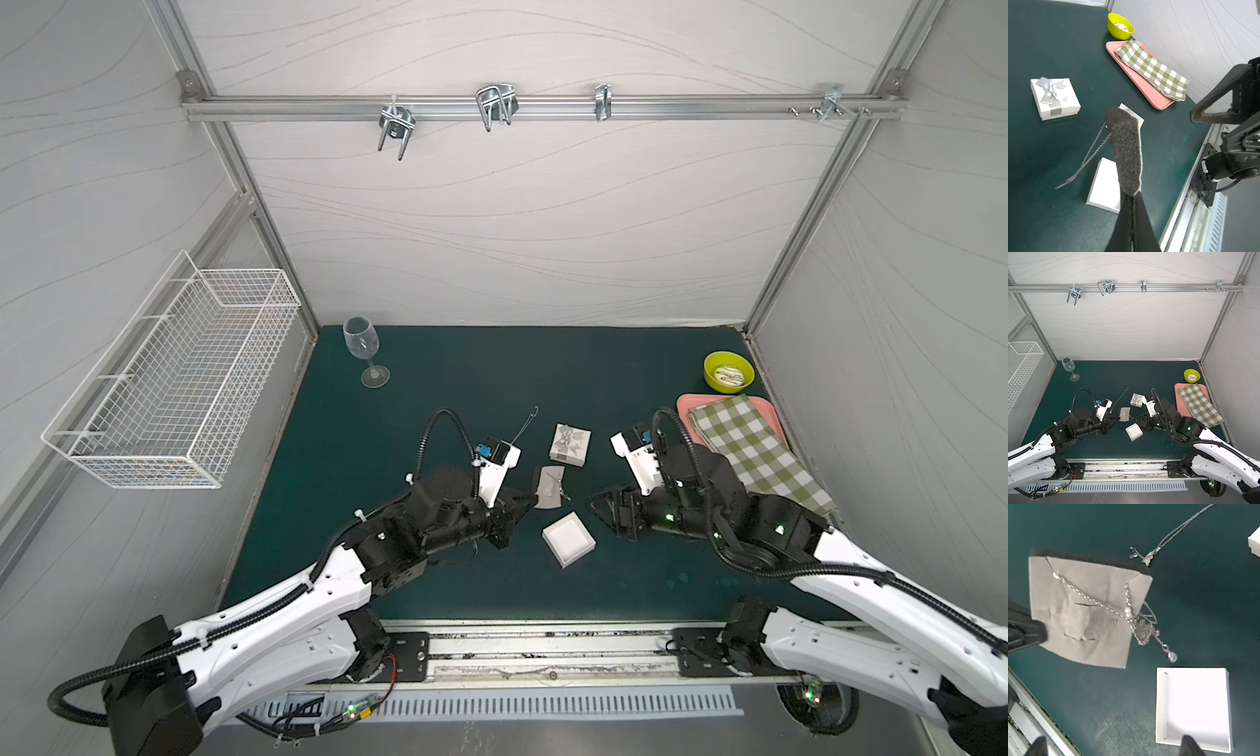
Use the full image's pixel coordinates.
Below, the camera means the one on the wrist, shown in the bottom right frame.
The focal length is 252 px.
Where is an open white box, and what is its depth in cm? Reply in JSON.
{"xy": [1194, 704], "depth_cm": 27.4}
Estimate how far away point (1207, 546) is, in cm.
33.2
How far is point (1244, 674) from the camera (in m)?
0.267
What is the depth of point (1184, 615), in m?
0.319
